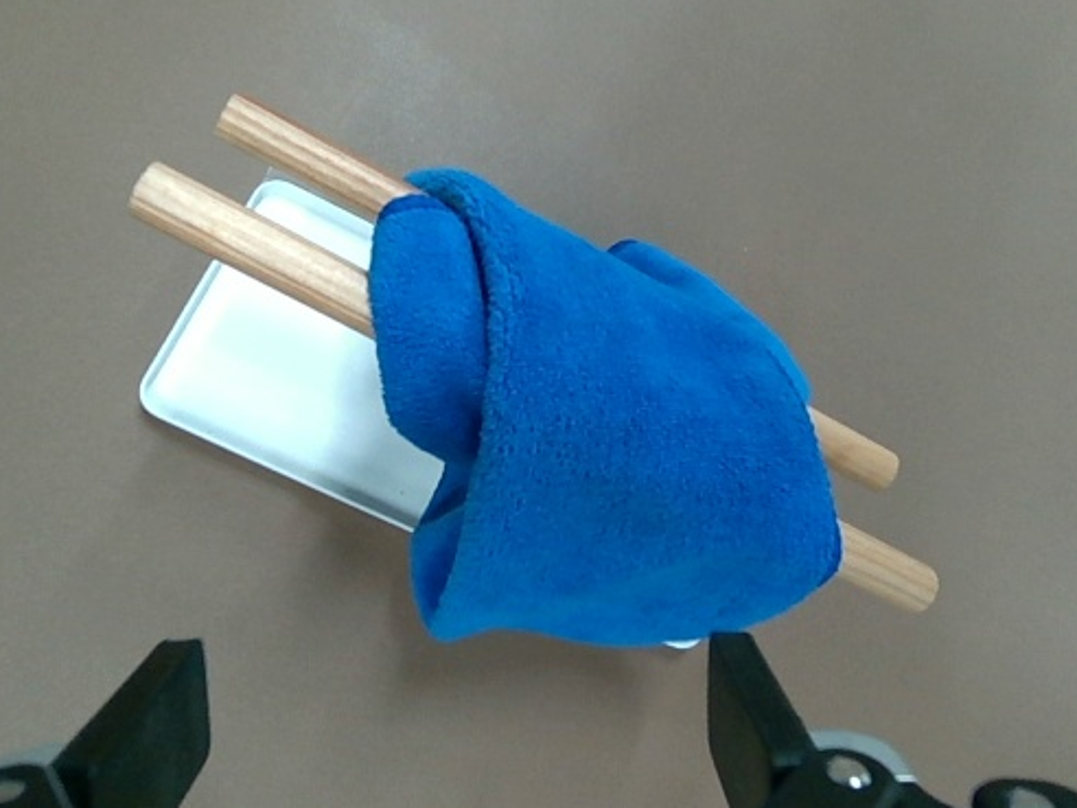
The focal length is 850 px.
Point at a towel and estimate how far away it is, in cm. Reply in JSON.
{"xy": [631, 498], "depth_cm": 21.3}
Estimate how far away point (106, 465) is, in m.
0.31
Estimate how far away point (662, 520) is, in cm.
21.6
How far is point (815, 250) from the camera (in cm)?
41.6
